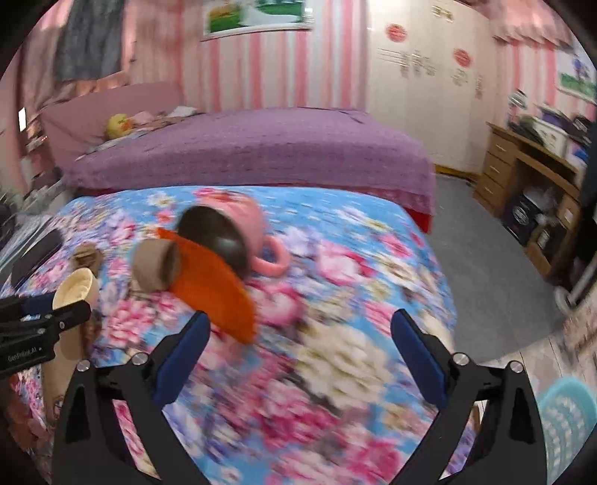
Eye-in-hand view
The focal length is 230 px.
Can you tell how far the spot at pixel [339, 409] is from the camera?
Somewhere near 115 millimeters.
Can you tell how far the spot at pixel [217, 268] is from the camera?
Somewhere near 154 millimeters.
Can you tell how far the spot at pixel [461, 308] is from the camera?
Somewhere near 749 millimeters.
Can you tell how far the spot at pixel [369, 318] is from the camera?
Somewhere near 165 millimeters.
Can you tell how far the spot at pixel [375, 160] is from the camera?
Somewhere near 788 millimeters.
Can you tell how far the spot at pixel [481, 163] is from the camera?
Somewhere near 1889 millimeters.
